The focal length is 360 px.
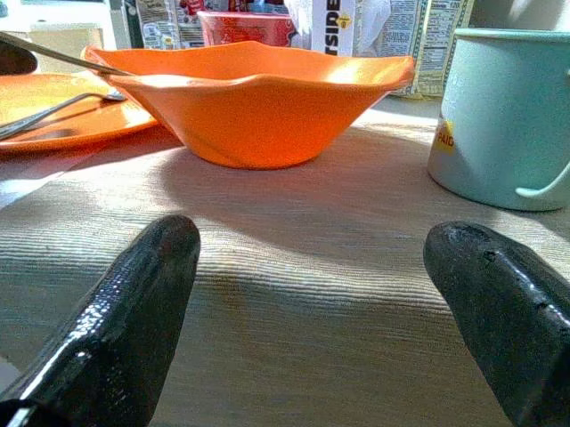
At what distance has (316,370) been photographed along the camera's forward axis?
0.139 meters

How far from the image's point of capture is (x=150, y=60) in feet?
0.820

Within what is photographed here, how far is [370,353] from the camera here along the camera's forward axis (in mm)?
128

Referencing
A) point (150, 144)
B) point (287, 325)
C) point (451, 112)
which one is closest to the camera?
point (287, 325)

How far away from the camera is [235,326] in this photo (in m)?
0.133

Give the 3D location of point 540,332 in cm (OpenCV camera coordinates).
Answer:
(4.5, 2.2, 6.2)

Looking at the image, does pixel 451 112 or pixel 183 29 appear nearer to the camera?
pixel 451 112

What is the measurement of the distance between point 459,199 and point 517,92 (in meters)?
0.056

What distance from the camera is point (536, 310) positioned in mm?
64

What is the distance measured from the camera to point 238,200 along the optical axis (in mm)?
174

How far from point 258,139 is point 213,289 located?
3.22 inches

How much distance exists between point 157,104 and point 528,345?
0.527ft

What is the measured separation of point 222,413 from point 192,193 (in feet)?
0.351

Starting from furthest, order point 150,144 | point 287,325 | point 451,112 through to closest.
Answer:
point 150,144 → point 451,112 → point 287,325

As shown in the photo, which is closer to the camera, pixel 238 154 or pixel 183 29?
pixel 238 154

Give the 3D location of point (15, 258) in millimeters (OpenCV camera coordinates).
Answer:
(-102, 19, 137)

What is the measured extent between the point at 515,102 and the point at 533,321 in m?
0.126

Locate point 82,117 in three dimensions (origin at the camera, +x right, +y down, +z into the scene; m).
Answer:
(-0.156, -0.071, 0.279)

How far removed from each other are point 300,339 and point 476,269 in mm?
72

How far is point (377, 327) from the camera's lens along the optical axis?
0.122m

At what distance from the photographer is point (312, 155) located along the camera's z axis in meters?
0.216

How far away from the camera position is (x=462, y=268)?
8.3 cm

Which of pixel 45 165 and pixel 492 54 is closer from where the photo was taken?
pixel 492 54
